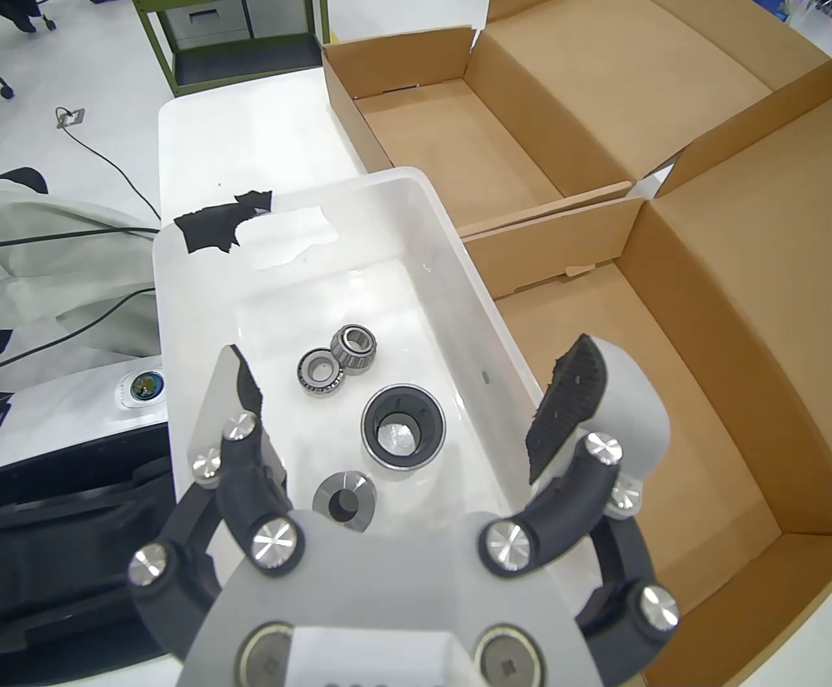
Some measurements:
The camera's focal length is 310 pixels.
Does a 2 centimeters opening suffice to grasp the metal bushing at <353, 344> across its width? Answer: Nope.
Find the distance between the metal bushing at <353, 344> and the camera. I need it in cm. Leave out the unit. Answer: 26.3
